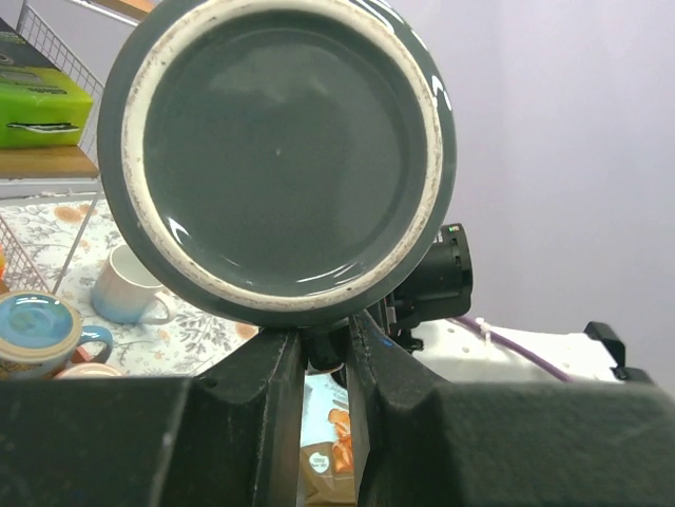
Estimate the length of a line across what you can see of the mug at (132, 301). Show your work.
True size ≈ 10.4 cm
Edge pixels: (103, 268), (151, 323)
Size in pixels = √((151 - 103)² + (323 - 268)²) = 73 px
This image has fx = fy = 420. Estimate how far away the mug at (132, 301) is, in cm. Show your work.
Distance = focal length · true size / size in pixels = 420 · 10.4 / 73 = 59.8 cm
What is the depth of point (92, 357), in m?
0.501
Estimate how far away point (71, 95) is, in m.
0.373
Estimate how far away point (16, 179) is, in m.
0.344
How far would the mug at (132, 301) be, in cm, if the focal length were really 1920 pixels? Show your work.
Distance = focal length · true size / size in pixels = 1920 · 10.4 / 73 = 273.5 cm
